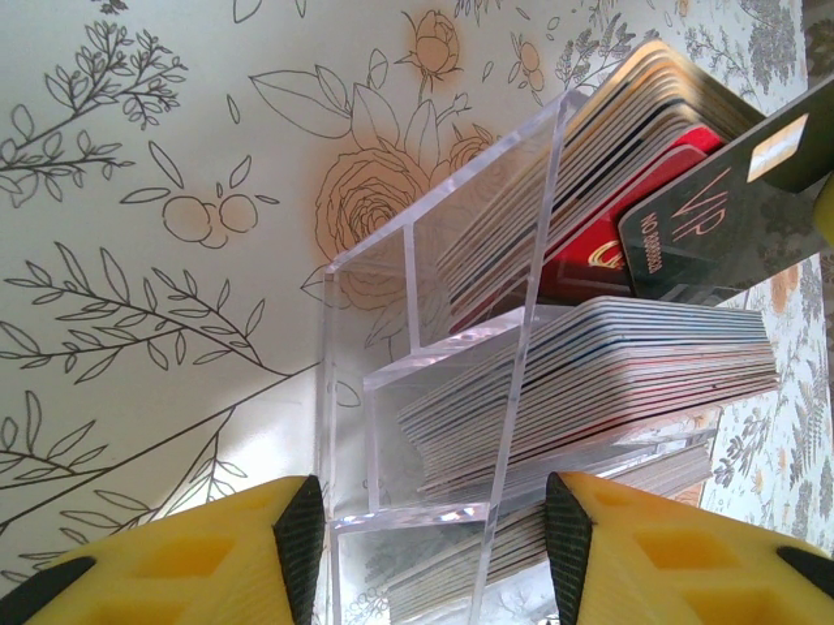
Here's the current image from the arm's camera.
Q: How big is the sideways gap from the hand to the credit cards at (613, 379), and which way? Answer in a sentence.
A: Taken left-right from the claw, the credit cards at (613, 379) are located 2.8 cm right.
Q: Let me know the depth of the credit cards at (613, 379). Answer in a sentence.
A: The picture puts the credit cards at (613, 379) at a depth of 8.0 cm.
Q: Check the wrist cam and decide if the hand goes up or down to aim at the credit cards at (613, 379). Answer in a sentence.
A: In the camera picture, the vertical way to aim at the credit cards at (613, 379) is up.
